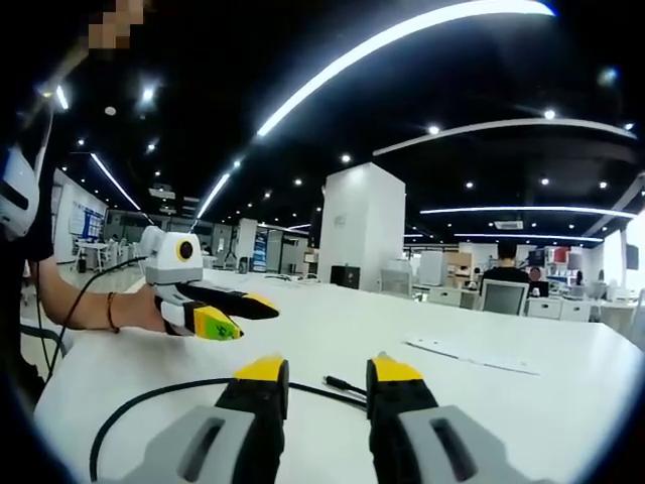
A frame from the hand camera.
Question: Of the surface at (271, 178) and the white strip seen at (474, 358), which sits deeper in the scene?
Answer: the surface at (271, 178)

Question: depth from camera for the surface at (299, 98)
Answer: roughly 171 cm

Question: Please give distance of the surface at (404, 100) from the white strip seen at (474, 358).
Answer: roughly 258 cm

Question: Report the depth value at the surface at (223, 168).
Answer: roughly 371 cm

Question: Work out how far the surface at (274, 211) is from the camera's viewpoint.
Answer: roughly 539 cm

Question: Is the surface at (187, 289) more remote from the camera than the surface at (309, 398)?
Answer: yes

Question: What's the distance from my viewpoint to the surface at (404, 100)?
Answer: roughly 182 cm

